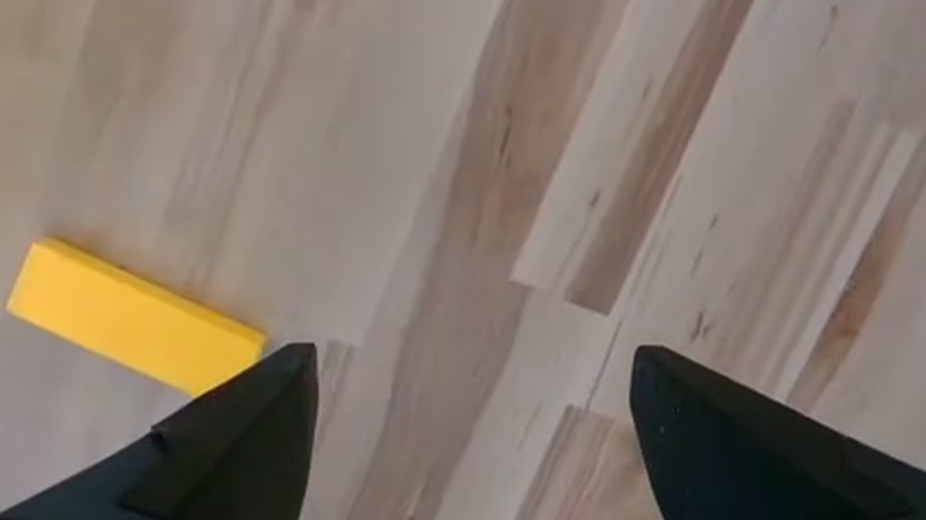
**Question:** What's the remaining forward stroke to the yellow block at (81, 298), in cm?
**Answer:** Roughly 13.8 cm ahead of the tips.

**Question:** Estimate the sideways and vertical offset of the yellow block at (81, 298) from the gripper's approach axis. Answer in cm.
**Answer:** It's 13.5 cm left and 4.6 cm down.

